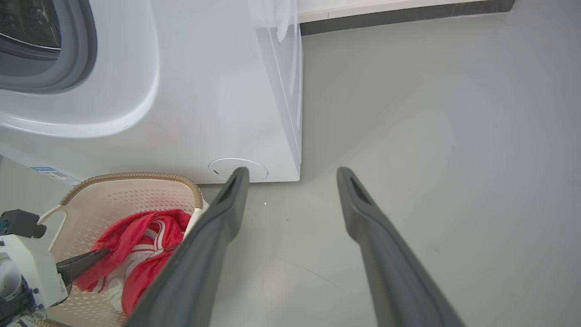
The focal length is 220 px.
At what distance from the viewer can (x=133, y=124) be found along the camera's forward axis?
1.048ft

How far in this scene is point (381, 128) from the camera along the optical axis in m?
0.545

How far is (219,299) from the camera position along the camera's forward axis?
16.40 inches

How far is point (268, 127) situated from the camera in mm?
319

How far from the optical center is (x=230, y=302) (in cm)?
41.1

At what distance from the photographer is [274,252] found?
0.442m

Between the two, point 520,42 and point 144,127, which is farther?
point 520,42

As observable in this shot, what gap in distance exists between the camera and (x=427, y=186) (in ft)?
1.491

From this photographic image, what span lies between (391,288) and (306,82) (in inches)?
26.62

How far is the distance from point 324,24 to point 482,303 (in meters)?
0.851

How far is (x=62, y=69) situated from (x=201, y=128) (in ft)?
0.579

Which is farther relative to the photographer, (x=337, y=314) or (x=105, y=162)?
(x=105, y=162)

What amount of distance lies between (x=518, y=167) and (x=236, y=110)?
0.566 metres

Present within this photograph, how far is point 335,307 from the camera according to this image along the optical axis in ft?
1.240

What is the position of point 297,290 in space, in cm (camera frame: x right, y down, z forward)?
(1.5, 23.6, 40.1)

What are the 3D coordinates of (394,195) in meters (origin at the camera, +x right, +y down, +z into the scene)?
(0.218, 0.072, 0.456)

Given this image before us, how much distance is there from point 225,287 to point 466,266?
0.438 m

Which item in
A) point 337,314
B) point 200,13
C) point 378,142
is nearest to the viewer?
point 200,13

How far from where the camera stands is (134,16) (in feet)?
0.681

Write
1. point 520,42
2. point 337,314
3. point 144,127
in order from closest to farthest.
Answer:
point 144,127, point 337,314, point 520,42

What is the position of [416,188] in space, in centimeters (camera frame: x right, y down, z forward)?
(26.3, 5.7, 45.6)

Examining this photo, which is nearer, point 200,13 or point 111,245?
point 200,13

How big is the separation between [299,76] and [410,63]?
335 millimetres
